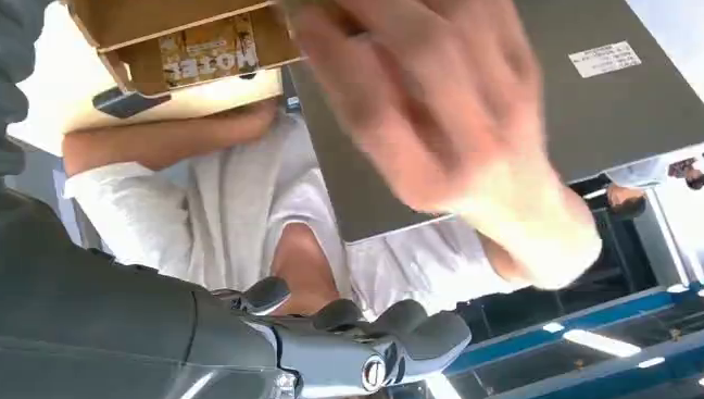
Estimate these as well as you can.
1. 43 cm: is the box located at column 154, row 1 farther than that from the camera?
nope
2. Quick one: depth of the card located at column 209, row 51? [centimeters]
26.3 cm or so.
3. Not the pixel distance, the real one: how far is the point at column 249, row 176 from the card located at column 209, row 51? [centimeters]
About 40.7 cm apart.
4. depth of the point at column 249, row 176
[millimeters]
The camera is 661 mm from the point at column 249, row 176.
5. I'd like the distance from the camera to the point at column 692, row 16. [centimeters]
The point at column 692, row 16 sits about 53.1 cm away.
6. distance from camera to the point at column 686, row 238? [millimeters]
Its depth is about 4814 mm.
